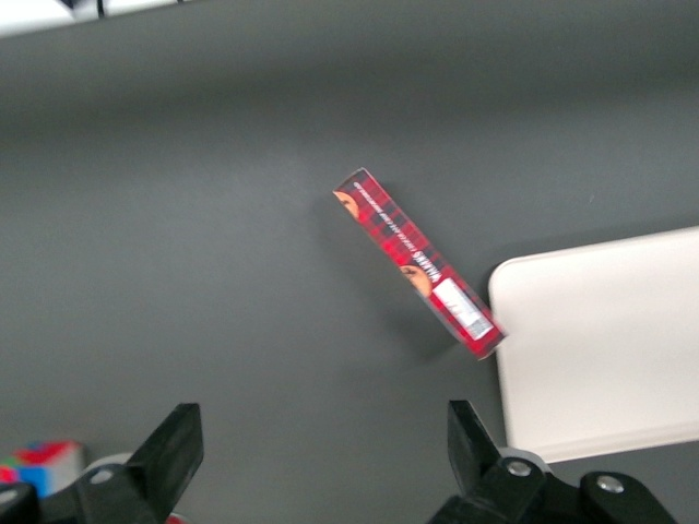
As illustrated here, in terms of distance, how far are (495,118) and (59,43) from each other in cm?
54.0

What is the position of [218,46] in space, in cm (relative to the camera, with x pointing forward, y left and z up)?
(51.5, 16.3, 27.1)

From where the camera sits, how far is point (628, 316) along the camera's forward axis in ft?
1.75

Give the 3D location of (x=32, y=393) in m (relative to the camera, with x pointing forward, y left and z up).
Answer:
(0.540, 0.411, -0.161)

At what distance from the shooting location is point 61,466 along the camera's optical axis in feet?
1.66

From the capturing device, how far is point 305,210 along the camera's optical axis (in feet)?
1.74

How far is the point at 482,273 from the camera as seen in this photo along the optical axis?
1.752 feet

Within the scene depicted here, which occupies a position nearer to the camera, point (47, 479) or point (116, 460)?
point (47, 479)

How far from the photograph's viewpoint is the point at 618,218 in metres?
0.53

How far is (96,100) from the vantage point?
518mm

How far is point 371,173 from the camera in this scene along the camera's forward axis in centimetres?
52.7

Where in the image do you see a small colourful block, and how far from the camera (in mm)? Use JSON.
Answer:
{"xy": [37, 463], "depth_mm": 509}

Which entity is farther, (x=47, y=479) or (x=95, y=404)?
(x=95, y=404)

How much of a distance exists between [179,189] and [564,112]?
485 mm

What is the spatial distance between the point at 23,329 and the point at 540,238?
0.66 meters

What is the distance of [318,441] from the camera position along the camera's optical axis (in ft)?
1.78

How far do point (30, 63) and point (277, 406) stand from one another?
0.52 meters
